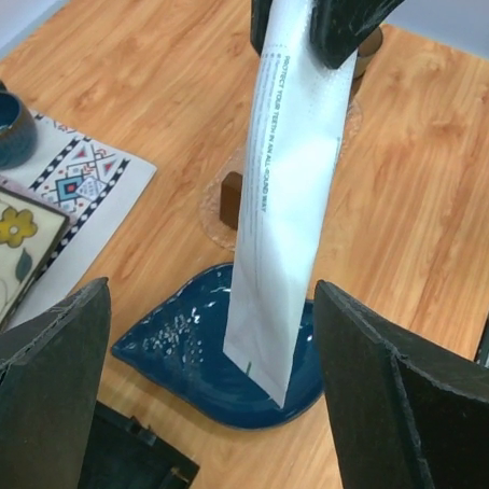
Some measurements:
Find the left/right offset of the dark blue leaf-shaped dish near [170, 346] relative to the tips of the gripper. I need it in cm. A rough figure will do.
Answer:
4 cm to the left.
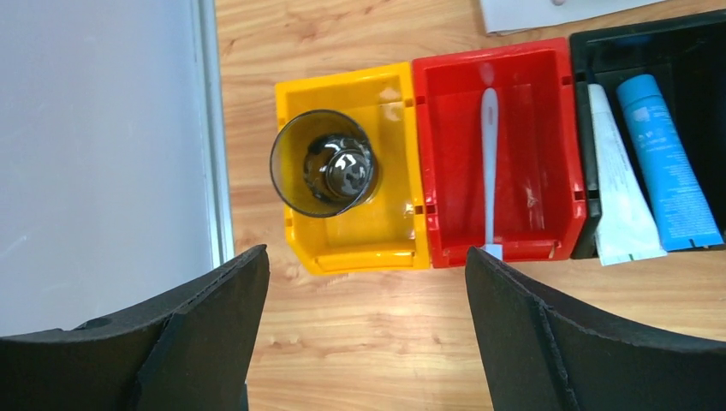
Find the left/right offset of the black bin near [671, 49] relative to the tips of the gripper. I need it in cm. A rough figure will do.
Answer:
25 cm to the right.
